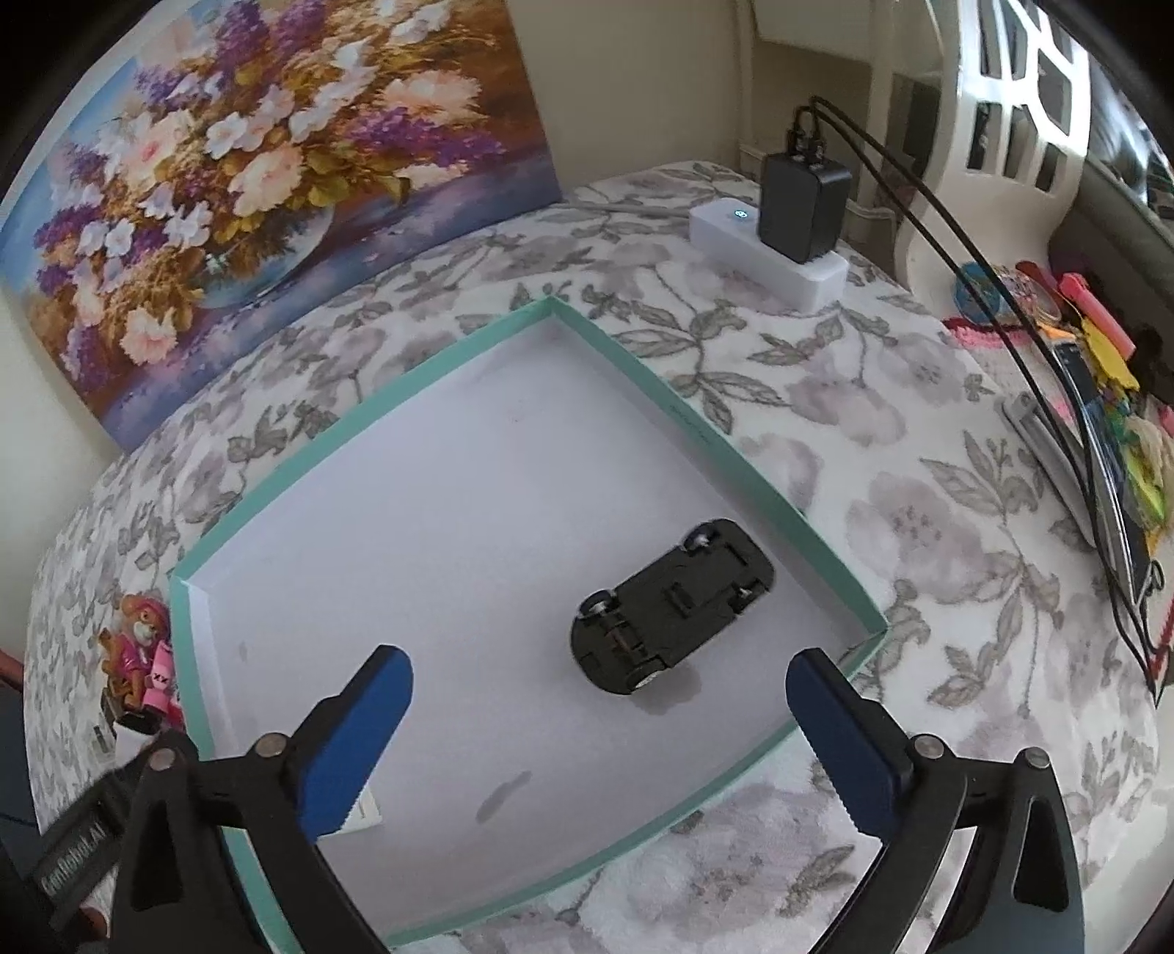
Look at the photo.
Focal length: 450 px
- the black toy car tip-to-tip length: 7.6 centimetres
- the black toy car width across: 3.5 centimetres
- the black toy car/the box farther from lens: the box
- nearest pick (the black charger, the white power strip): the black charger
